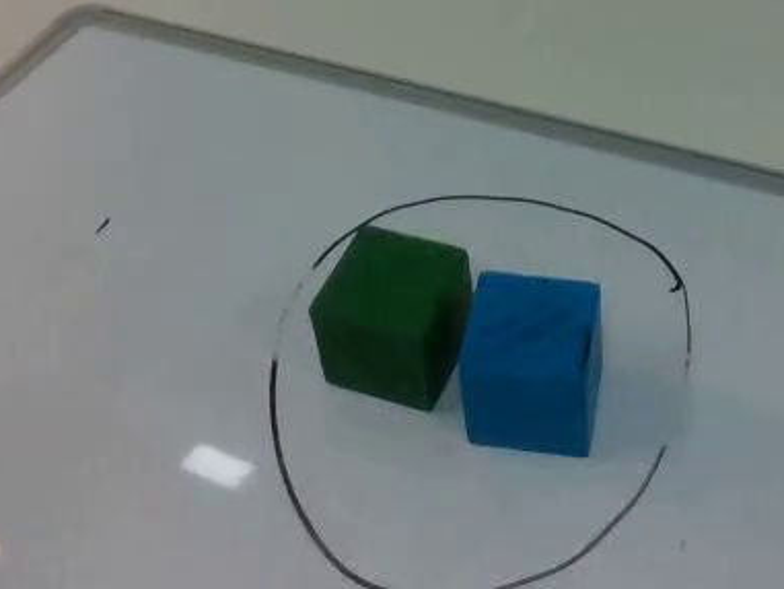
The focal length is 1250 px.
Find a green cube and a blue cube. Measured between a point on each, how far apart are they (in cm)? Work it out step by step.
Green cube: pixel (387, 312), depth ≈ 49.0 cm
Blue cube: pixel (529, 357), depth ≈ 46.4 cm
Difference in the image plane ≈ 5.7 cm
Depth difference = 49.0 − 46.4 = 2.6 cm
Straight-line distance = √(difference in the image plane² + depth difference²) = √(5.7² + 2.6²) = 6.3 cm
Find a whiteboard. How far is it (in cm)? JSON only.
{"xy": [91, 279], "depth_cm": 58.2}
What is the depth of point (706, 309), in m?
0.55
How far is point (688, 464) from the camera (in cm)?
49.0
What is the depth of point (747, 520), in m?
0.47
